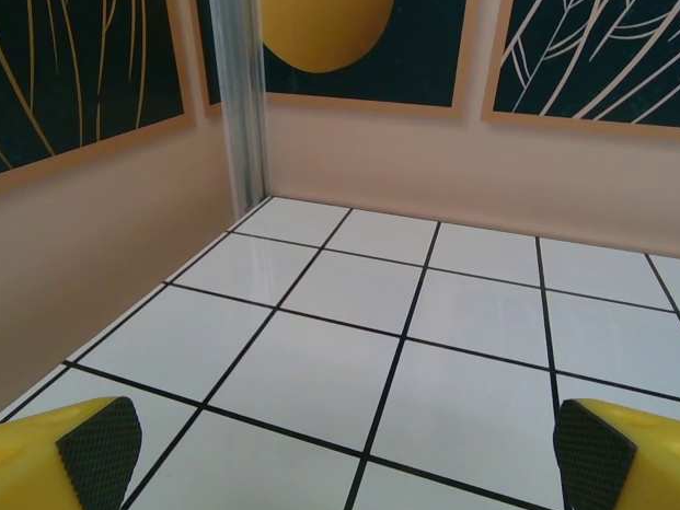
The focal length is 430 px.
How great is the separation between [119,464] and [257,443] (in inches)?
6.30

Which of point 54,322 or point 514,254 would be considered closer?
point 54,322

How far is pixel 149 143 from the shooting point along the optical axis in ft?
1.29

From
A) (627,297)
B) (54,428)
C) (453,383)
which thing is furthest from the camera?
(627,297)

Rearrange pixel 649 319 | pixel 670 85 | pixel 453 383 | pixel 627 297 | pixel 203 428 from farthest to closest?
1. pixel 670 85
2. pixel 627 297
3. pixel 649 319
4. pixel 453 383
5. pixel 203 428

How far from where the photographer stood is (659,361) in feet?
0.95

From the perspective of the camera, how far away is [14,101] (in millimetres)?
277

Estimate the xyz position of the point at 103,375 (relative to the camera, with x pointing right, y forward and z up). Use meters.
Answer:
(-0.152, 0.275, -0.078)

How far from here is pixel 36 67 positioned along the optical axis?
28.9cm

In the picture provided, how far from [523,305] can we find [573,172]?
7.24 inches

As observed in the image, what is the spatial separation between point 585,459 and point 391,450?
16.5 centimetres

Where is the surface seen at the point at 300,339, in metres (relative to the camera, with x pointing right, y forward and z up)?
(-0.028, 0.307, -0.060)

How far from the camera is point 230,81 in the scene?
485 millimetres

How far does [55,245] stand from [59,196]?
3.6cm

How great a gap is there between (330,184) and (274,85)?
13.1 cm

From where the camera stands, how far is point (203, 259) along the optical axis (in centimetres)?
40.1

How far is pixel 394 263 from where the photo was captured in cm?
40.1

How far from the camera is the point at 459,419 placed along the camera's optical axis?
0.25m

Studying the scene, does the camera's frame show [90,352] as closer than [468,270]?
Yes

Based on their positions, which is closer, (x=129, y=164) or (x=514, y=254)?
(x=129, y=164)

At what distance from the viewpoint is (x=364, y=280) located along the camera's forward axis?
1.229 ft

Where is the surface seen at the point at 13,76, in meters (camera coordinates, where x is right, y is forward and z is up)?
(-0.208, 0.276, 0.114)

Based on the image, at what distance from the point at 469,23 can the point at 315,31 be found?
0.521ft
